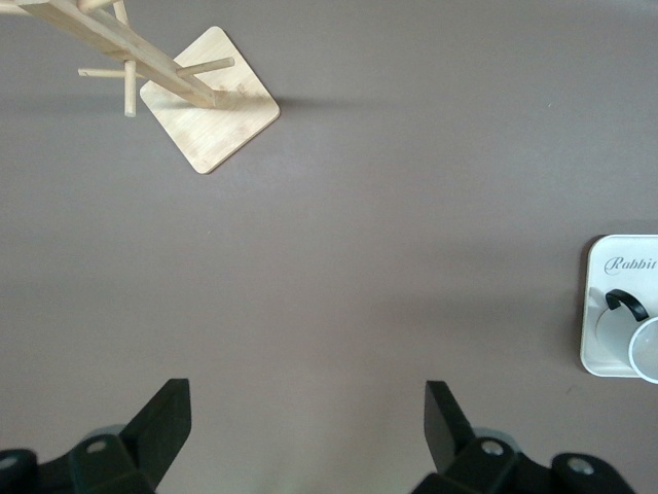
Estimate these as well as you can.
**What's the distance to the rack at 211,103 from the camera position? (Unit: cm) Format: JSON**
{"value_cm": 58.5}

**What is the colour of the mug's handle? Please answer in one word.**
Black

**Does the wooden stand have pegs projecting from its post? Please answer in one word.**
Yes

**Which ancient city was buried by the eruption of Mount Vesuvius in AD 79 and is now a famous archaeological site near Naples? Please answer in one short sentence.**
The city was Pompeii.

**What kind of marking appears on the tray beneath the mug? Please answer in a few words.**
Dark printed lettering

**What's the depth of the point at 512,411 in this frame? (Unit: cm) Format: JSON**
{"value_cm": 64.2}

